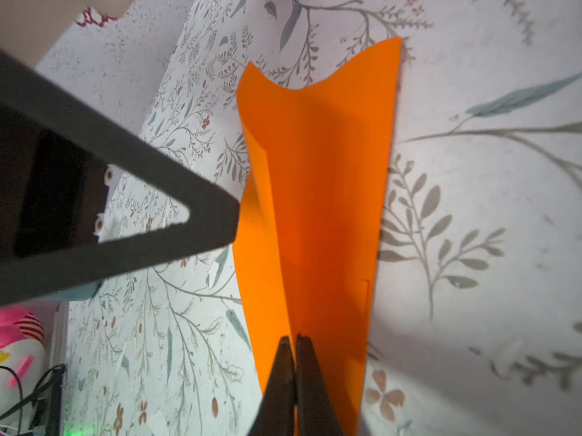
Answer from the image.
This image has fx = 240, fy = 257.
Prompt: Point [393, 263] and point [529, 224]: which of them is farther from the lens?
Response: The farther one is point [393, 263].

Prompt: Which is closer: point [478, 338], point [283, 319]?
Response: point [478, 338]

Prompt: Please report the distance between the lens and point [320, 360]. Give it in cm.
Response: 9.1 centimeters from the camera.

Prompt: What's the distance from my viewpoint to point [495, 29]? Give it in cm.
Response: Roughly 8.4 centimeters from the viewpoint.

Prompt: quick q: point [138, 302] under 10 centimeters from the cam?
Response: No

